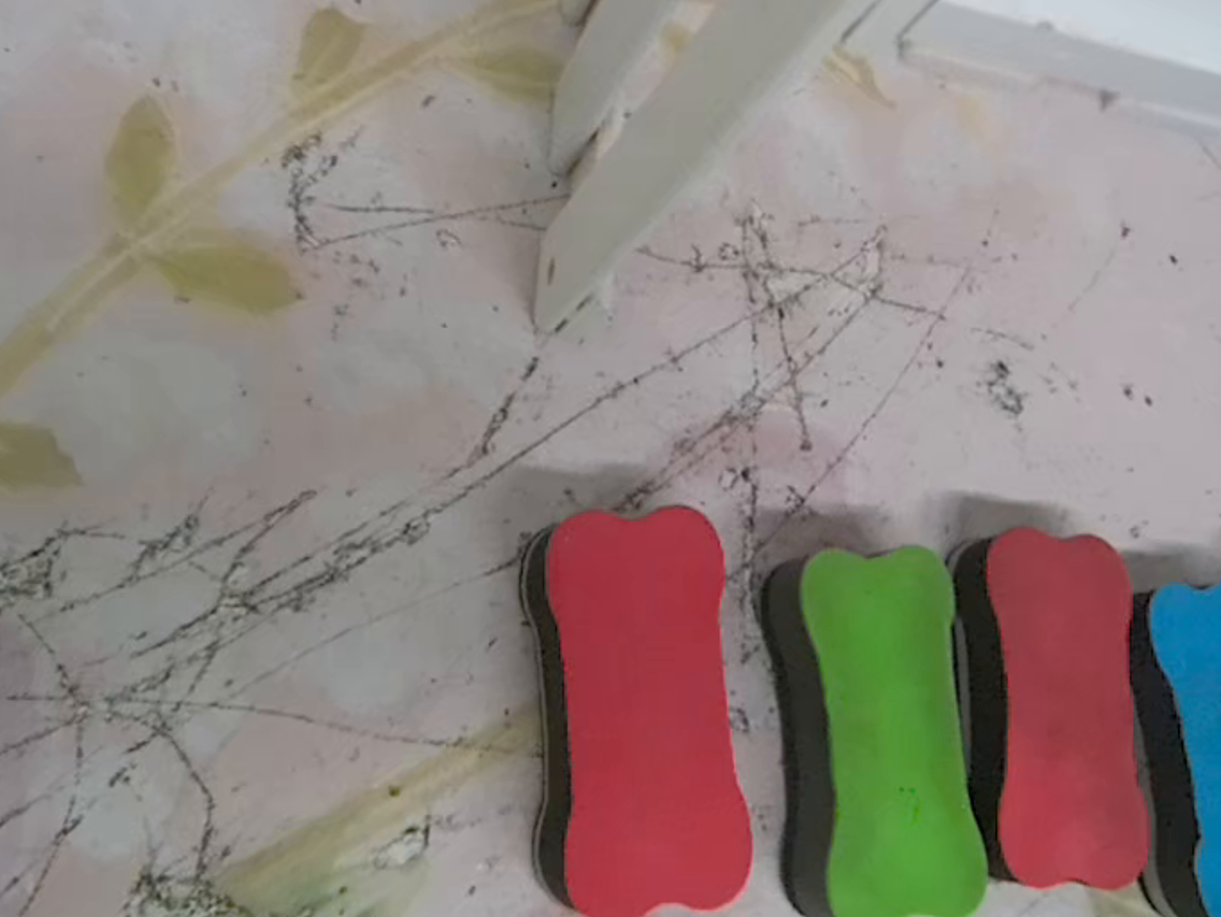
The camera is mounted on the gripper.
Please work out how wide the red-topped bone-shaped whiteboard eraser at pixel (625, 582) is. Use millimeters. Reply in plain English. Answer: To fit around the red-topped bone-shaped whiteboard eraser at pixel (625, 582), the fingers should spread 35 millimeters.
From where this photo was taken, how far away is the red-topped bone-shaped whiteboard eraser at pixel (625, 582), in millimeters? Reply in plain English. Answer: Along the camera's viewing axis, the red-topped bone-shaped whiteboard eraser at pixel (625, 582) is 236 millimeters out.
